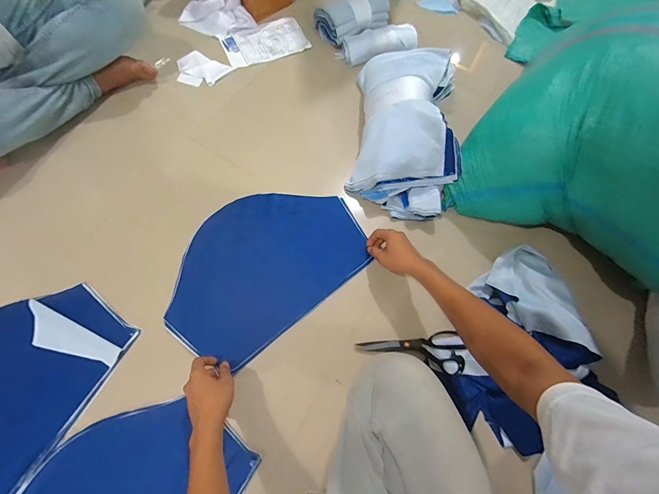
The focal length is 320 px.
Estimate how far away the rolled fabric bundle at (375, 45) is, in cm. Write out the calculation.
Opposite edges: (342, 53), (416, 31)
Real span ≈ 23.7 cm
Apparent span = √((416 - 342)² + (53 - 31)²) = 77 px
Distance from the camera = focal length × real span / apparent span = 320 × 23.7 / 77 = 98.5 cm
